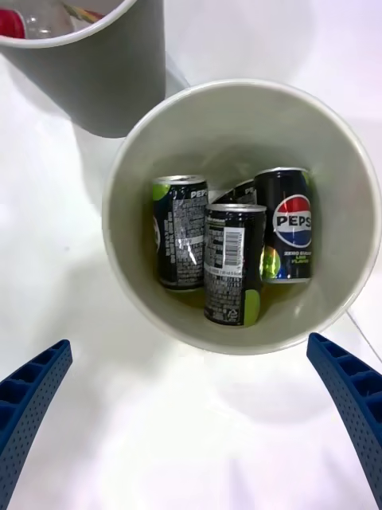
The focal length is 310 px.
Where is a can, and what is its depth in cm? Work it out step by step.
Location: (234, 241)
Opposite edges: (229, 324), (236, 204)
Span in the image = √((236 - 229)² + (324 - 204)²) = 120 px
Real span ≈ 10.1 cm
Depth = focal length · real span / span in the image = 310 · 10.1 / 120 = 26.1 cm
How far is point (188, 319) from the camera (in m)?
0.267
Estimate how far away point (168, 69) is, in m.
0.470
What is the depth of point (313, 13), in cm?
45.9
